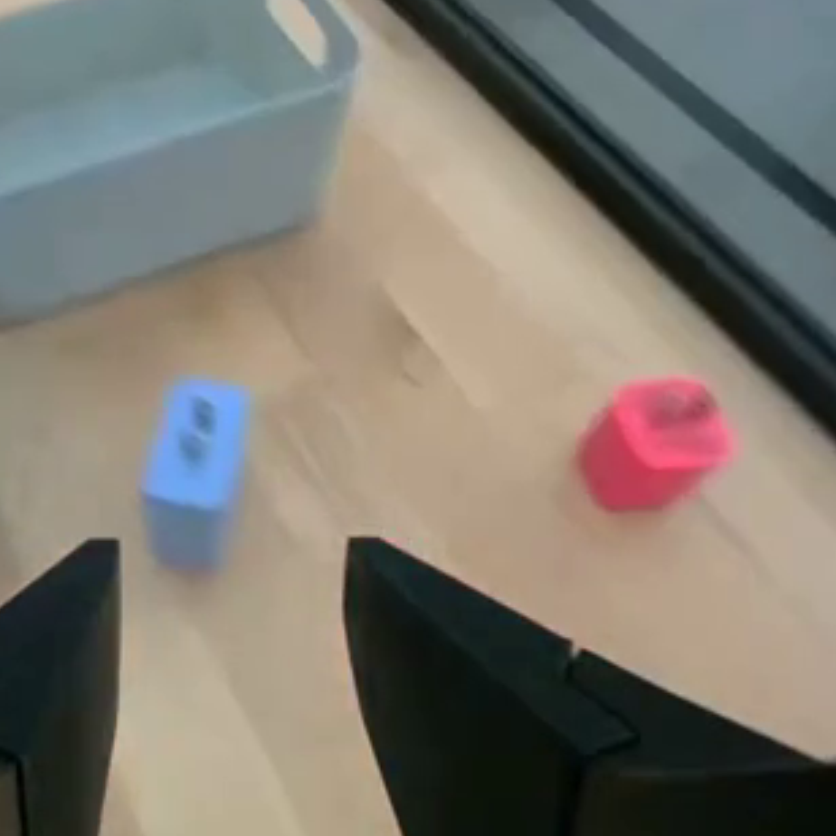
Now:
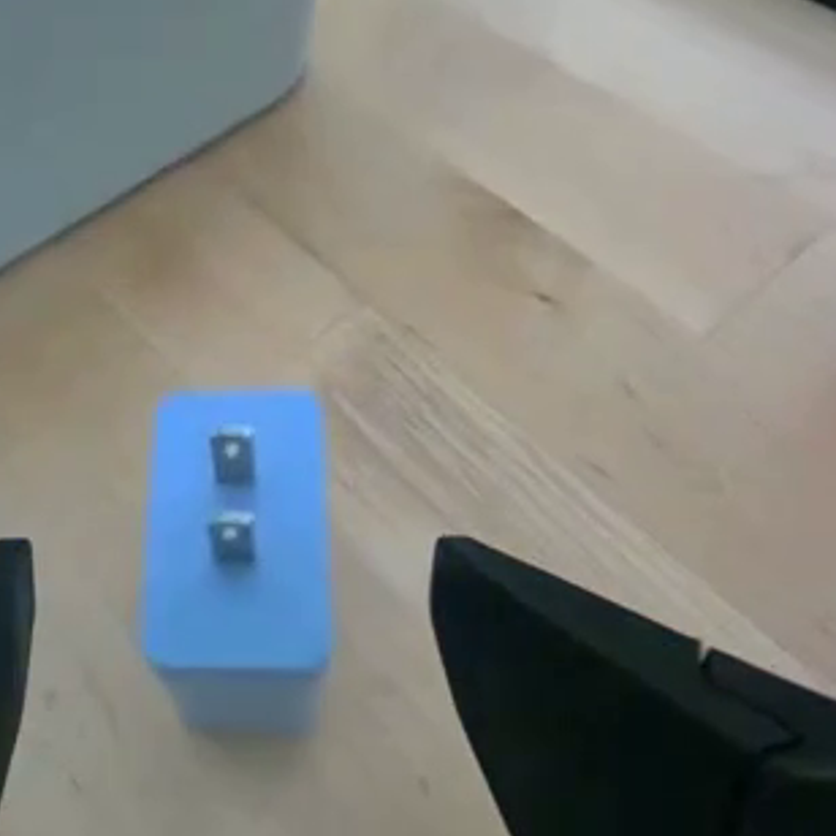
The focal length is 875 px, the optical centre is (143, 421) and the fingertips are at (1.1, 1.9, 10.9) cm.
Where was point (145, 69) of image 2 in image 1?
[214, 203]
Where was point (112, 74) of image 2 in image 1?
[195, 204]
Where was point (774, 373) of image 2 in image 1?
[521, 452]
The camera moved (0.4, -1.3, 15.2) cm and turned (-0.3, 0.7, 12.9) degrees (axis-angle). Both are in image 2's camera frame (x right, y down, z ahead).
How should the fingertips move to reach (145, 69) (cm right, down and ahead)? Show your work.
In image 1: (214, 203)
Lens distortion: small
Without the rotation = (214, 203) rotated by (0.3, -0.7, -12.9) degrees = (152, 189)
Disparity in y = 189 - 69 = 120 px
Pixels from centre = 189 - 421 = -232 px
Depth = (focal length × move down - pixels from centre × move ahead) / disparity = (875 × (-1.3) - (-232) × 15.2) / 120 = (-1137.5 - (-3526.4)) / 120 = 2388.9 / 120 = 19.9 cm
Right of the camera = (x - centre x) × depth / focal length = (145 - 143) × 19.9 / 875 = 0.0 cm
Down from the camera = (y - centre y) × depth / focal length = (69 - 421) × 19.9 / 875 = -8.0 cm
From the fingertips = (right, down, depth) - fingertips = (0.0, -8.0, 19.9) - (1.1, 1.9, 10.9) = (-1.1, -9.9, 9.0) cm
Between the fingers? no
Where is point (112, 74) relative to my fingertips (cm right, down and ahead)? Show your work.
In image 1: (195, 204)
Lens distortion: small
Without the rotation = (195, 204) rotated by (0.3, -0.7, -12.9) degrees = (134, 194)
Disparity in y = 194 - 74 = 120 px
Pixels from centre = 194 - 421 = -227 px
Depth = (focal length × move down - pixels from centre × move ahead) / disparity = (875 × (-1.3) - (-227) × 15.2) / 120 = (-1137.5 - (-3450.4)) / 120 = 2312.9 / 120 = 19.3 cm
Right of the camera = (x - centre x) × depth / focal length = (112 - 143) × 19.3 / 875 = -0.7 cm
Down from the camera = (y - centre y) × depth / focal length = (74 - 421) × 19.3 / 875 = -7.7 cm
From the fingertips = (right, down, depth) - fingertips = (-0.7, -7.7, 19.3) - (1.1, 1.9, 10.9) = (-1.8, -9.6, 8.4) cm
Between the fingers? no
